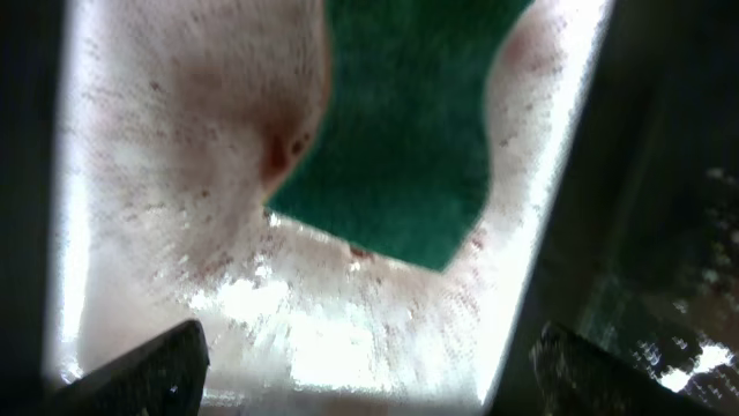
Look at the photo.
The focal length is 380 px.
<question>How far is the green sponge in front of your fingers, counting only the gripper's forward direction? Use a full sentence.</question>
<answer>The fingertips would draw even with the green sponge after a forward move of 0.040 metres.</answer>
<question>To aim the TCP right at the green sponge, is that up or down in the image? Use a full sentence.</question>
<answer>In this camera frame, the fingers aim at the green sponge once they move up.</answer>
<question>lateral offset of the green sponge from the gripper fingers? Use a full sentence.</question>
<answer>Taken left-right from the claw, the green sponge is located 0.005 metres to the right.</answer>
